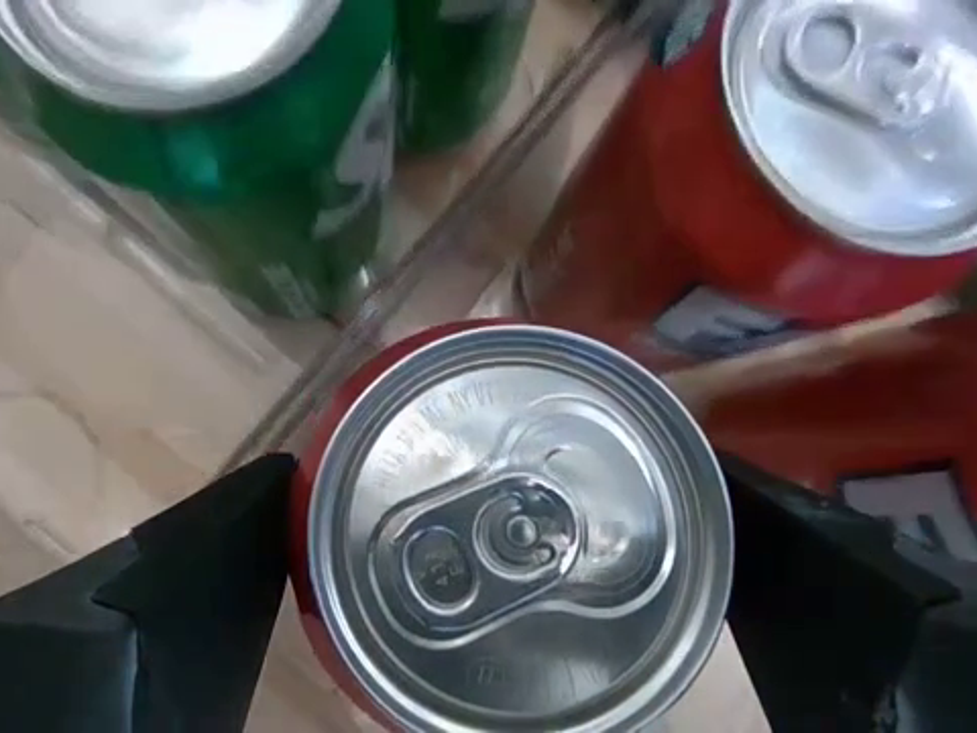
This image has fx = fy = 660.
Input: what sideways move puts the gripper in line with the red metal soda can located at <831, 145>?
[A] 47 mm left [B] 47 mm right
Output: [B]
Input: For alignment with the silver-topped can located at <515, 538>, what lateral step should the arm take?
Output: 1 mm right
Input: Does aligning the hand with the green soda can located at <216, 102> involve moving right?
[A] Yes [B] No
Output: [B]
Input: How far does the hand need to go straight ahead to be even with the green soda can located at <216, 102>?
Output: 5 mm
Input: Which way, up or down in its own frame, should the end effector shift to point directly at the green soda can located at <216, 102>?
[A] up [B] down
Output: [A]
